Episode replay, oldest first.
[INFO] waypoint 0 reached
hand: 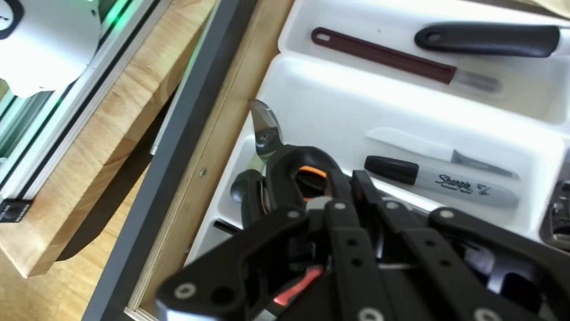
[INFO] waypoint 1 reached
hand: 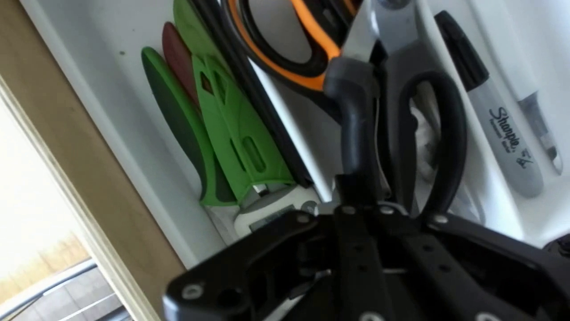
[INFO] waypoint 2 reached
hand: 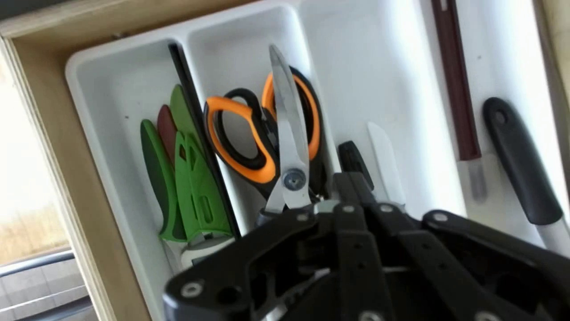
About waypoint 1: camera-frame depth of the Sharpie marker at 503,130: 21 centimetres.
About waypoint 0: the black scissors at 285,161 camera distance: 17 centimetres.
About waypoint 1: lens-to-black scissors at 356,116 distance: 15 centimetres.
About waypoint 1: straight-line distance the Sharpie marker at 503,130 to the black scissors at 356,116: 12 centimetres.
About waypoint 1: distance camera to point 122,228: 17 centimetres.
